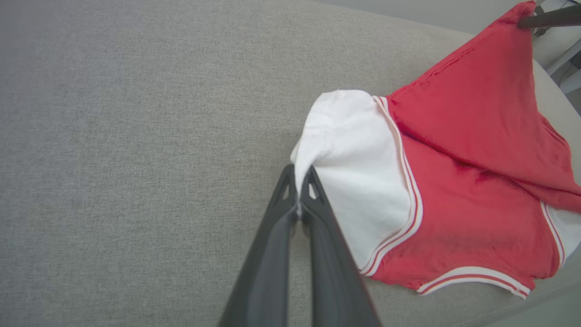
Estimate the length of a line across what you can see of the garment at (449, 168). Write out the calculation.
Actual size ~ 25.1 cm
Endpoints: (411, 83), (504, 288)
Apparent size = sqrt((504 - 411)**2 + (288 - 83)**2) = 225 px
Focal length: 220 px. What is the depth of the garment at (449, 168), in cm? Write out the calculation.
Depth = focal length * actual size / apparent size = 220 * 25.1 / 225 = 24.5 cm
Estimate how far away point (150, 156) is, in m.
0.197
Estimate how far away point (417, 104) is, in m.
0.251
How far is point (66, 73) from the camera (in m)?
0.214
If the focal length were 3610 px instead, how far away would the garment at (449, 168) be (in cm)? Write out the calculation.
Depth = focal length * actual size / apparent size = 3610 * 25.1 / 225 = 402.7 cm
